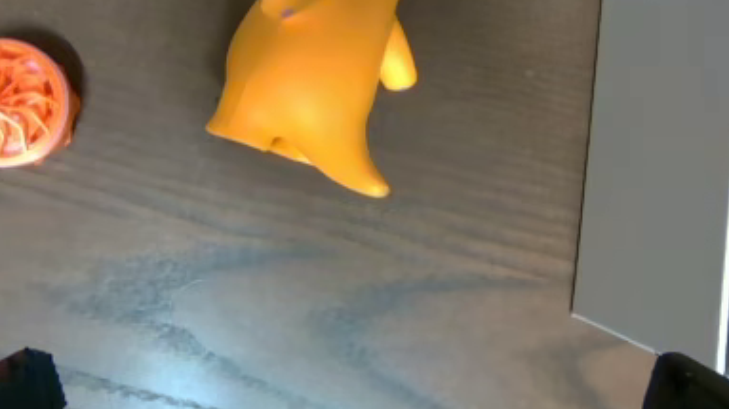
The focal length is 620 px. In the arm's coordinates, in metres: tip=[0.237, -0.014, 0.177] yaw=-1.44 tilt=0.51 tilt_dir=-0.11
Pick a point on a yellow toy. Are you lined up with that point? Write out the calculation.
Yellow toy: pixel (320, 40)
Spot straight below the gripper: (286, 256)
Gap right in the picture ≈ 0.008 m
Gap up in the picture ≈ 0.084 m
Picture right, in the arm's axes = (cos(yaw), sin(yaw)) = (cos(-1.44), sin(-1.44)) = (0.130, -0.991)
Picture up, in the arm's axes = (-sin(yaw), cos(yaw)) = (0.991, 0.130)
Move = gap right × picture right + gap up × picture up = 0.008 × (0.130, -0.991) + 0.084 × (0.991, 0.130) = (0.084, 0.003) m
New position = tip + move = (0.237, -0.014) + (0.084, 0.003) = (0.321, -0.011) m
Length of the move = √(0.084² + 0.003²) = 0.084 m
Lined up (within 0.02 m)? 0.084 ≥ 0.02, so no
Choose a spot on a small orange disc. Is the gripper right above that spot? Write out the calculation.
Small orange disc: pixel (6, 105)
Spot straight below the gripper: (286, 256)
Gap right in the picture ≈ -0.114 m
Gap up in the picture ≈ 0.063 m
Picture right, in the arm's axes = (cos(yaw), sin(yaw)) = (cos(-1.44), sin(-1.44)) = (0.130, -0.991)
Picture up, in the arm's axes = (-sin(yaw), cos(yaw)) = (0.991, 0.130)
Move = gap right × picture right + gap up × picture up = -0.114 × (0.130, -0.991) + 0.063 × (0.991, 0.130) = (0.048, 0.121) m
New position = tip + move = (0.237, -0.014) + (0.048, 0.121) = (0.285, 0.107) m
Length of the move = √(0.048² + 0.121²) = 0.130 m
Lined up (within 0.02 m)? 0.130 ≥ 0.02, so no
